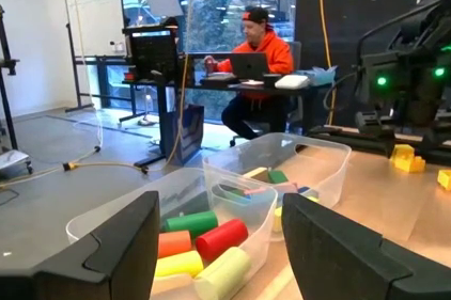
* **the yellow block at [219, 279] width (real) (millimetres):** 31
